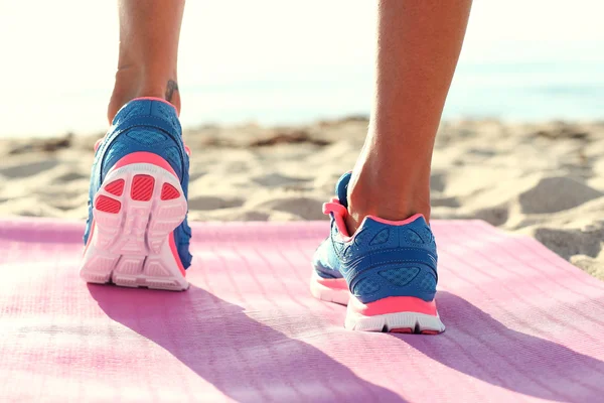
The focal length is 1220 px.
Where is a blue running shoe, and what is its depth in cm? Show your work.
Pixel: (140, 200)
Opposite edges: (134, 285), (146, 98)
Apparent span = √((146 − 134)² + (285 − 98)²) = 187 px
Real span ≈ 15.5 cm
Distance from the camera = focal length × real span ÷ apparent span = 1220 × 15.5 ÷ 187 = 101.1 cm
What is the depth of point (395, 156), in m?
0.944
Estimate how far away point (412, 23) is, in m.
0.917
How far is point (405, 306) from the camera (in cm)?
94.2
